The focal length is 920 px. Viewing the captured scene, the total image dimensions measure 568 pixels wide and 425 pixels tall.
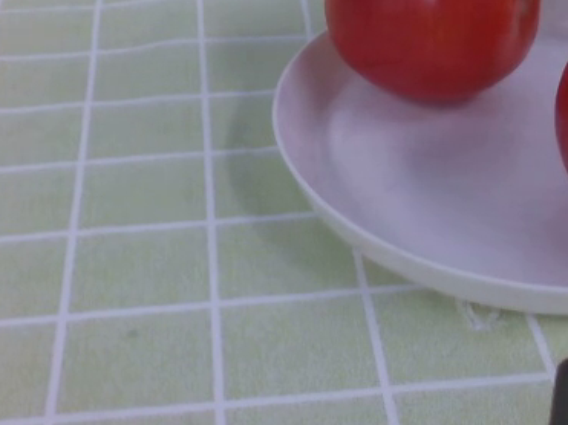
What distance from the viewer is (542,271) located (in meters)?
0.291

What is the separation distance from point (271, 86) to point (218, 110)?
0.087 ft

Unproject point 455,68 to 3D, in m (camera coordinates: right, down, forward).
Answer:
(0.060, -0.051, 0.328)

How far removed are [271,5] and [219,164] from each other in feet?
0.386

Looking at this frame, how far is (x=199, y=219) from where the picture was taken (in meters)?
0.318

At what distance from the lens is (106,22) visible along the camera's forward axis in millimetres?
423

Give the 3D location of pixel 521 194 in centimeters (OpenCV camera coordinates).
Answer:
(8.1, -0.6, 31.9)

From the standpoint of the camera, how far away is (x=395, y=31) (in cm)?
32.4

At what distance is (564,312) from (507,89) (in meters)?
0.126

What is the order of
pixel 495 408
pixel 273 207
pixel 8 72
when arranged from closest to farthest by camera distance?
pixel 495 408
pixel 273 207
pixel 8 72

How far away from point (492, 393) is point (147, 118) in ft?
0.584

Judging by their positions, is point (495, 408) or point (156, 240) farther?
point (156, 240)

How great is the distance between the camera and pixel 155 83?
38.3 cm

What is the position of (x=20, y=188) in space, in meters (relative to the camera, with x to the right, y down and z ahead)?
(-0.095, -0.009, 0.334)

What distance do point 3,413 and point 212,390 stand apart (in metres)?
0.059

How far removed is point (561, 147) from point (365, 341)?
0.301 feet

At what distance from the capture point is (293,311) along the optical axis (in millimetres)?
283

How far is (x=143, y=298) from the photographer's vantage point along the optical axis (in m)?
0.290

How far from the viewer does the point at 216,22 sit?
0.419 m

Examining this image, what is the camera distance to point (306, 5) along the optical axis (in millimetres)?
426

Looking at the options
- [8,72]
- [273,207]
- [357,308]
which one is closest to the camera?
[357,308]

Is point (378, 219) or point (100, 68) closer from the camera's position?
point (378, 219)

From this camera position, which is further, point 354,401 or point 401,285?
point 401,285
